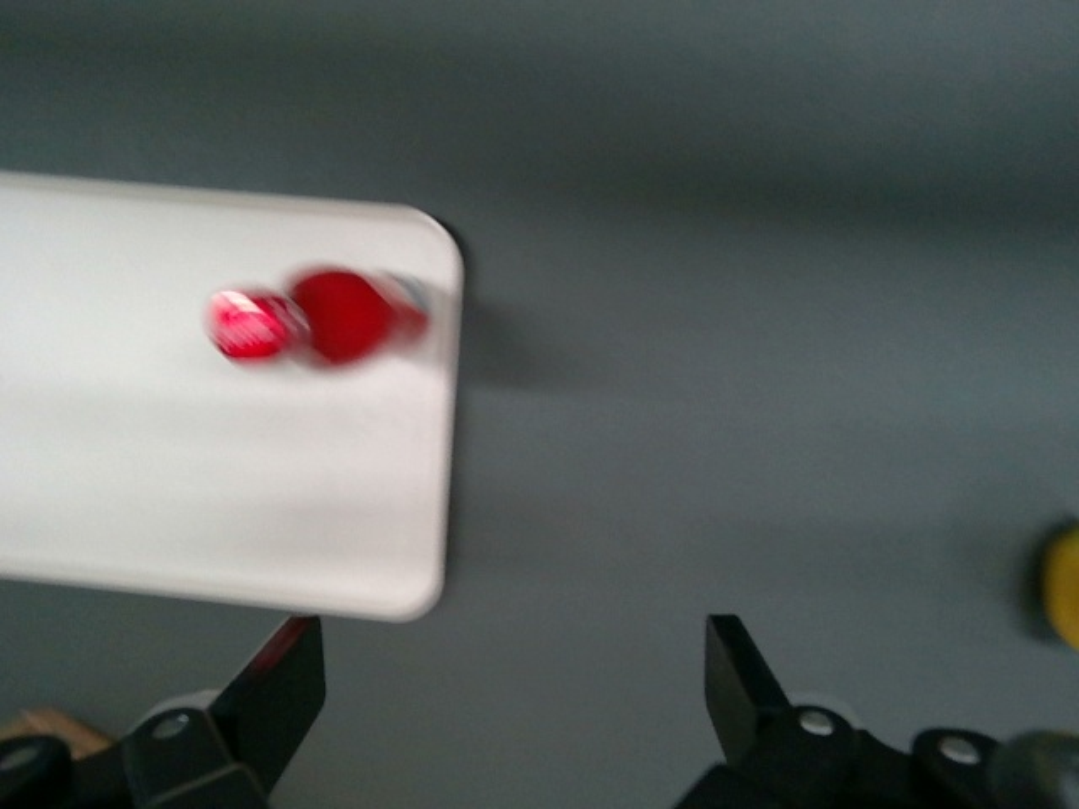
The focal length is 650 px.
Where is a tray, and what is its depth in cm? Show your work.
Pixel: (186, 489)
Edge pixels: (203, 598), (237, 195)
Size in pixels = sqrt((237 - 203)^2 + (598 - 195)^2) = 404 px
True size ≈ 27.3 cm
Distance = focal length * true size / size in pixels = 650 * 27.3 / 404 = 43.9 cm
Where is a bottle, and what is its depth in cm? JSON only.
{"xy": [319, 317], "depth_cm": 27.3}
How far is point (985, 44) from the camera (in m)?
0.376
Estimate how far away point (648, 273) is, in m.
0.404
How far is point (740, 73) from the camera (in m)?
0.383
